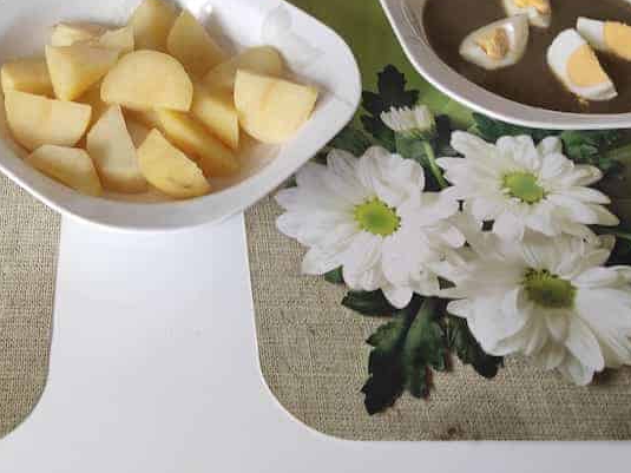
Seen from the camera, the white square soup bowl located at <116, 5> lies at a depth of 70cm.
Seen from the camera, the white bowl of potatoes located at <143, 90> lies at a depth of 62cm.
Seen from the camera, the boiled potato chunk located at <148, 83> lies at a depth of 62cm.
